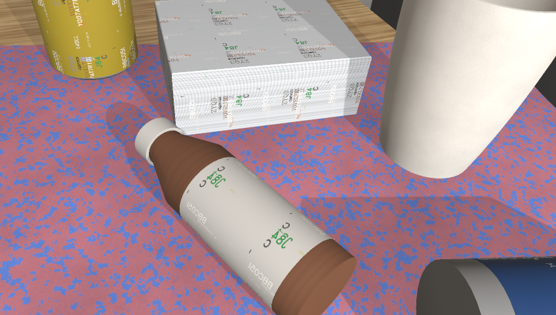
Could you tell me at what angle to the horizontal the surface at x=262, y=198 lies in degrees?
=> 9 degrees
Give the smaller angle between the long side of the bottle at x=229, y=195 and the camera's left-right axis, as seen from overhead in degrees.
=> 46 degrees
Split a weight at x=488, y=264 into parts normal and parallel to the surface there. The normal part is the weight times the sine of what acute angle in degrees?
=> 56 degrees
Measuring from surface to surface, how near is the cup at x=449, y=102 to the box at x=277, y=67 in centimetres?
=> 1.6 centimetres
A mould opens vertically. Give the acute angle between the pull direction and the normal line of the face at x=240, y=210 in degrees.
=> 24 degrees
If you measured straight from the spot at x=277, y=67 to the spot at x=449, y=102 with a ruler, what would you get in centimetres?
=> 11.9 centimetres
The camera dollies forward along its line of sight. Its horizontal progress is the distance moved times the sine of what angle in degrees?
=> 46 degrees
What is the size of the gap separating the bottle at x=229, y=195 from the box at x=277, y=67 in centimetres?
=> 1.8 centimetres
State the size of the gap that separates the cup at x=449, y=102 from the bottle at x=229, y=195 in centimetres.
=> 10.6 centimetres
